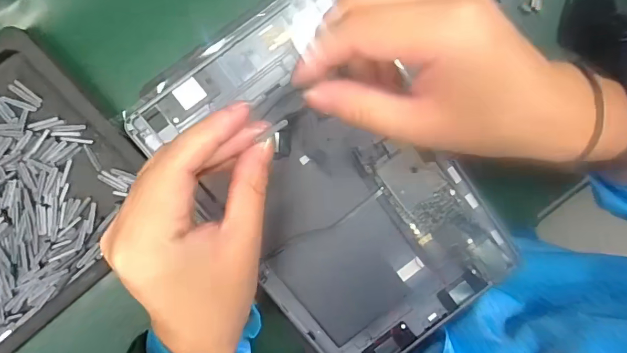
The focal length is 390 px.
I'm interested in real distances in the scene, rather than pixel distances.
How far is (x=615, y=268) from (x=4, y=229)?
0.42 metres

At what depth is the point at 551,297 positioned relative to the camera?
0.928 ft

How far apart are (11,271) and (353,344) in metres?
0.24

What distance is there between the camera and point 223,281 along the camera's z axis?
190 millimetres

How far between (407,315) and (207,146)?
8.36 inches

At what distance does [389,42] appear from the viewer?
0.502ft

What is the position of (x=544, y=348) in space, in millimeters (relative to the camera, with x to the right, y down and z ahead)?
(146, 108, 239)

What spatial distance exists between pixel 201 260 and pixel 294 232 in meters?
0.11

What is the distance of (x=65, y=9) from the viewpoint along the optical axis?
27.4cm

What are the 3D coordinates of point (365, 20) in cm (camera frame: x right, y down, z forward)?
(2.1, -6.1, 15.4)

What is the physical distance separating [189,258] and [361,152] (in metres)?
0.14

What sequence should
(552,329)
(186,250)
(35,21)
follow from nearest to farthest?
(186,250) < (552,329) < (35,21)

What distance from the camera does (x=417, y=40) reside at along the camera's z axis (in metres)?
0.15

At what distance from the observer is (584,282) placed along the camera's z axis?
27.4 cm

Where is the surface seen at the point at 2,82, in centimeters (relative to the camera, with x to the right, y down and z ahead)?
(-20.2, -6.2, 27.2)

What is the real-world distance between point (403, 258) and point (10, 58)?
0.30m

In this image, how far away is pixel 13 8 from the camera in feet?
0.90

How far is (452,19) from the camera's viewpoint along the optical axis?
5.67 inches

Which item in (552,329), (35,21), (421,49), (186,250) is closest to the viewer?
(421,49)

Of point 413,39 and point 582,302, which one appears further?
point 582,302

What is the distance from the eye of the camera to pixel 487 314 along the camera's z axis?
28.8 centimetres

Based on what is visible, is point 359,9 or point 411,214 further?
point 411,214

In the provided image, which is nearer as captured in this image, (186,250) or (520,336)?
(186,250)
